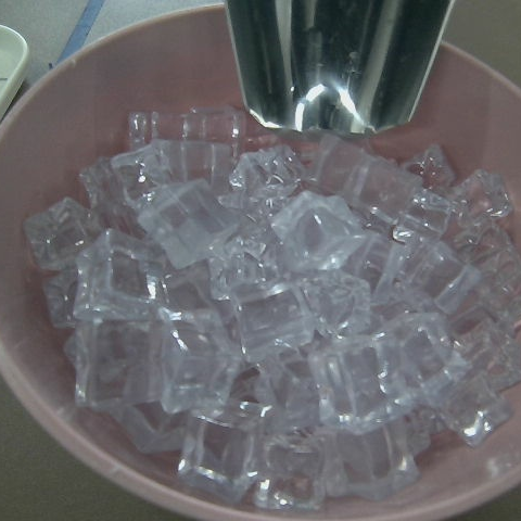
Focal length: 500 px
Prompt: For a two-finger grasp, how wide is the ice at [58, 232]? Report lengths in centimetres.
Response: A gripper closing on the ice at [58, 232] needs an opening of about 2.2 centimeters.

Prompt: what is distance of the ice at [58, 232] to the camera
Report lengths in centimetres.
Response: The camera sees the ice at [58, 232] at a depth of 16.6 centimeters.

